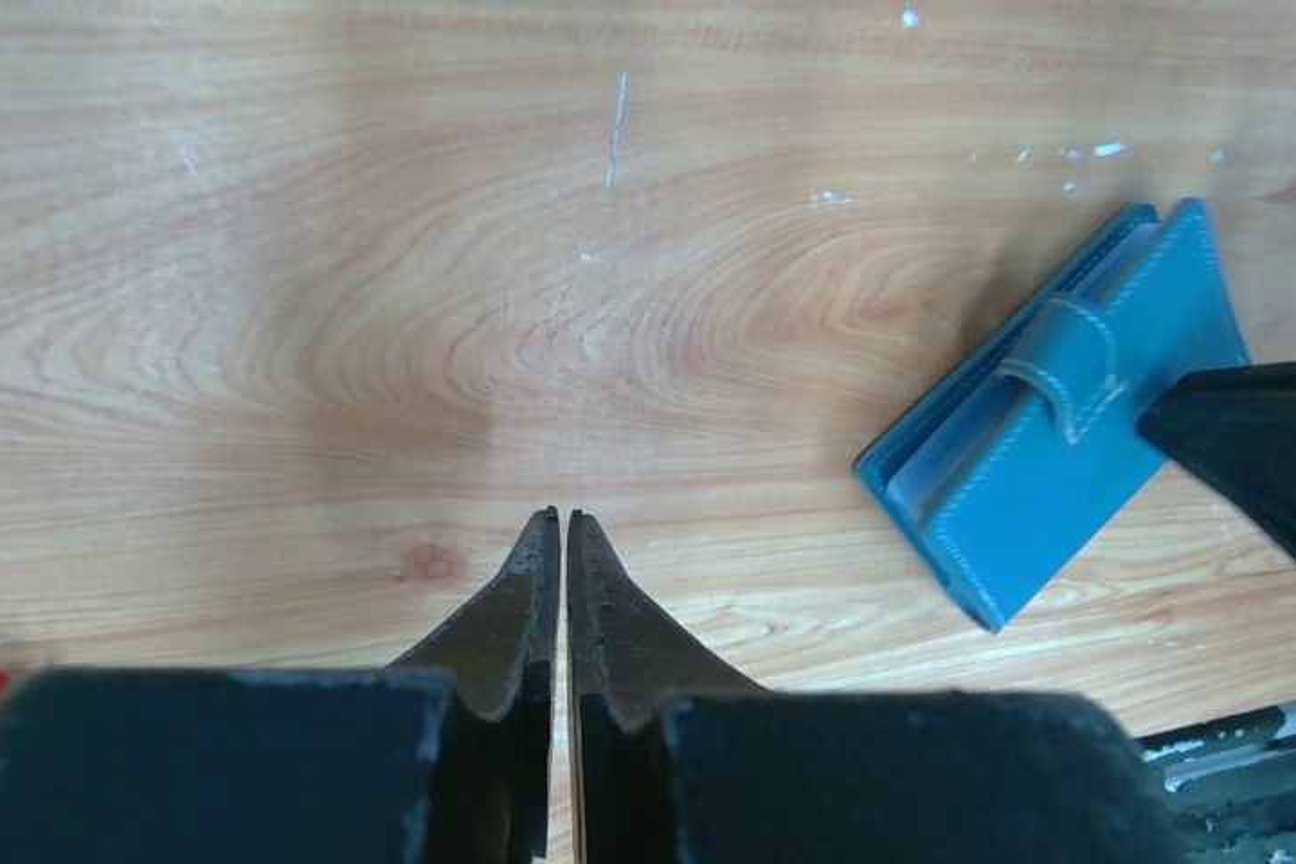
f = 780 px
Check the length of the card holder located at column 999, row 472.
105 millimetres.
